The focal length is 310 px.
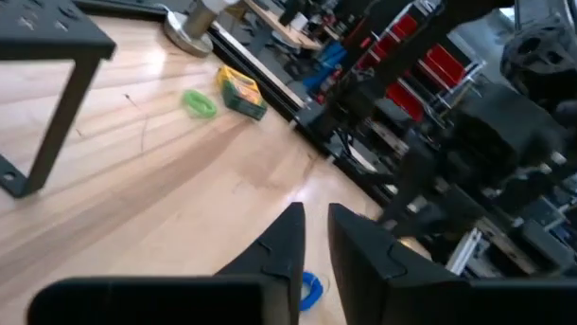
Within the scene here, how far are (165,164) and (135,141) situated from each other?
3.8 centimetres

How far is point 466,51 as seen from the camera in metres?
3.91

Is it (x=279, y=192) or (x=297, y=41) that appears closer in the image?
(x=279, y=192)

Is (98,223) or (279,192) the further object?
(279,192)

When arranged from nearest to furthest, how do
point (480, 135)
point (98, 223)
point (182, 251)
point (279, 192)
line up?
1. point (480, 135)
2. point (98, 223)
3. point (182, 251)
4. point (279, 192)

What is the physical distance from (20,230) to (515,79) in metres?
0.41

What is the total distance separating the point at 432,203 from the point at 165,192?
0.24 metres

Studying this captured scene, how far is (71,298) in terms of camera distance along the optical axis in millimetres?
35

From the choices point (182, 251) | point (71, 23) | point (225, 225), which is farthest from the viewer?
point (225, 225)

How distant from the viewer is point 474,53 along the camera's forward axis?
3900 mm

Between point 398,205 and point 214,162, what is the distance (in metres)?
0.24

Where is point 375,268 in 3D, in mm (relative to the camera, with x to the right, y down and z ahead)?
(18, 22, 62)

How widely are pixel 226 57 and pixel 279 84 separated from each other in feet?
0.55

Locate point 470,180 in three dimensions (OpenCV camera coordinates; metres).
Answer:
(0.138, 0.014, 0.229)

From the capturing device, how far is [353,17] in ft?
12.95

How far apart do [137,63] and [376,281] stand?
0.46 meters

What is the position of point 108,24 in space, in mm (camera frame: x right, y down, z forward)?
(-264, -202, 448)

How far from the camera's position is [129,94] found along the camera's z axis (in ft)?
1.22

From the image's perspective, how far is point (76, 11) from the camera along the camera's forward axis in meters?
0.17

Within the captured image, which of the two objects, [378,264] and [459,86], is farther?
[459,86]

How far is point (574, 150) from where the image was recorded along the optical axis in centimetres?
22.4

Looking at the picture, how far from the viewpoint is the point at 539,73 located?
9.96 inches

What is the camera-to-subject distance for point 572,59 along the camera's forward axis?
24.3cm
